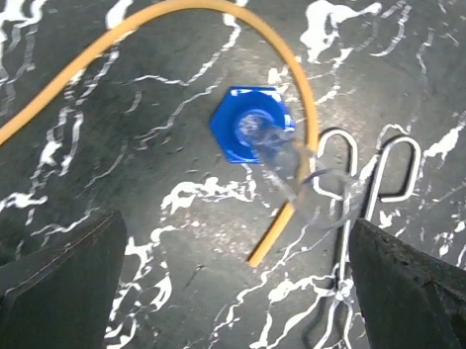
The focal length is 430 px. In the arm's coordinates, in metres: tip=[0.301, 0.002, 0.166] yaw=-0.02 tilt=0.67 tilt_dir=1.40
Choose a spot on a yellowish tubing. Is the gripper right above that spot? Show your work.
Yellowish tubing: pixel (176, 4)
Going straight down, the gripper lands at: (211, 151)
Error right in the image ~ -0.021 m
Error up in the image ~ 0.094 m
Image right, in the arm's axes = (cos(yaw), sin(yaw)) = (cos(-0.02), sin(-0.02)) = (1.000, -0.020)
Image up, in the arm's axes = (-sin(yaw), cos(yaw)) = (0.020, 1.000)
Move = error right * image right + error up * image up = -0.021 * (1.000, -0.020) + 0.094 * (0.020, 1.000) = (-0.019, 0.094) m
New position = tip + move = (0.301, 0.002) + (-0.019, 0.094) = (0.282, 0.096) m
Distance to move = sqrt((-0.019)**2 + 0.094**2) = 0.096 m
Lined up (within 0.02 m)? 0.096 >= 0.02, so no
